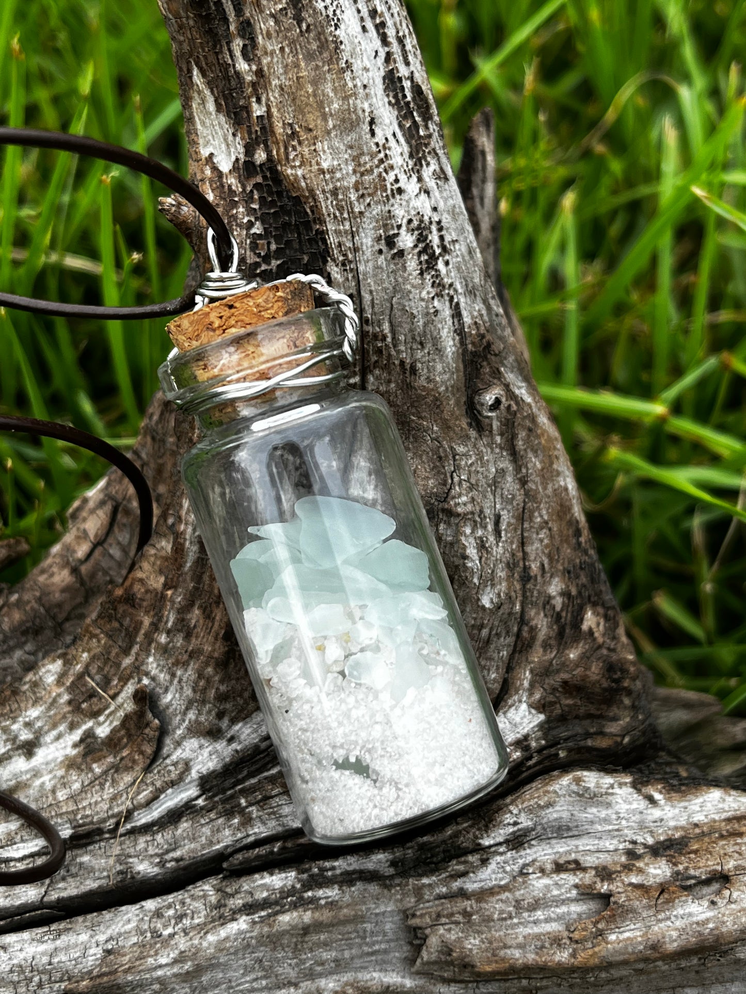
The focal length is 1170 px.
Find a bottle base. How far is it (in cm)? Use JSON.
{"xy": [408, 822], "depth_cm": 11.1}
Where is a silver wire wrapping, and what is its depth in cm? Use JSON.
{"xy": [317, 284], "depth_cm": 11.5}
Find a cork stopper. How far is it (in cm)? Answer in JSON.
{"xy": [254, 344], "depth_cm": 10.8}
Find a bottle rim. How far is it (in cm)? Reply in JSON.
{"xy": [257, 362], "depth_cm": 10.9}
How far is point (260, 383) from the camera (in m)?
0.11
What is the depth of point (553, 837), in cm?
11.9
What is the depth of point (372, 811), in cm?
11.0
